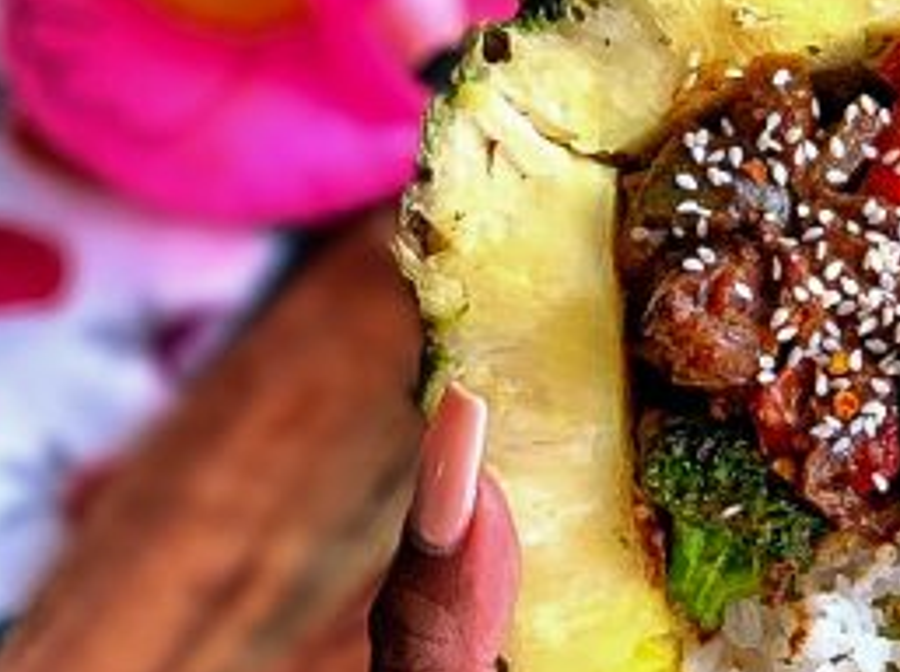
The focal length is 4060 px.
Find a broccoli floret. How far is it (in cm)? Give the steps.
Pixel: (723, 516)
Edge pixels: (684, 421), (751, 593)
Span in pixels = sqrt((751 - 684)**2 + (593 - 421)**2) = 185 px
True span ~ 3.0 cm
Distance = focal length * true span / span in pixels = 4060 * 3.0 / 185 = 65.8 cm
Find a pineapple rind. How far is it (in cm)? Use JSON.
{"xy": [618, 624], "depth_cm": 66.4}
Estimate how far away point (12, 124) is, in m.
1.039
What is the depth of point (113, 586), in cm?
94.6
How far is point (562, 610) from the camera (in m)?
0.659
